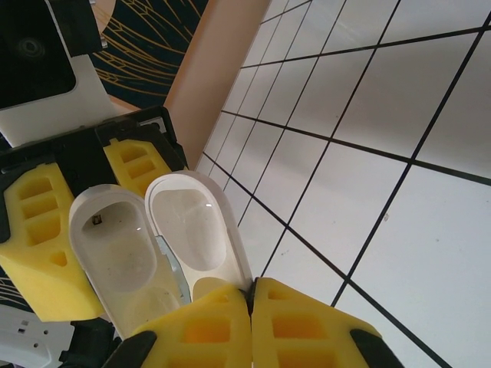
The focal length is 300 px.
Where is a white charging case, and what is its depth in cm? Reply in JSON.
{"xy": [152, 254], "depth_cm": 10.1}
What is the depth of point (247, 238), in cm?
38.3
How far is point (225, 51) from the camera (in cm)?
70.1
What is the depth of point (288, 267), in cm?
29.7
